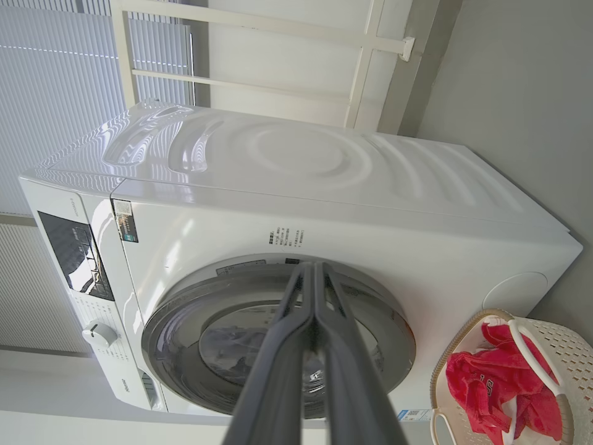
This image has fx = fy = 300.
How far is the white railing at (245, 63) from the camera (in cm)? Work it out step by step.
Real span ≈ 95.8 cm
Endpoints: (119, 63), (369, 63)
Span in pixels = 369 − 119 = 250 px
Distance = focal length × real span ÷ span in pixels = 300 × 95.8 ÷ 250 = 115.0 cm
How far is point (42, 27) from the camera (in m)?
1.159
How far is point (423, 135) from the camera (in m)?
1.151
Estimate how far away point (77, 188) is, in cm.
42.1
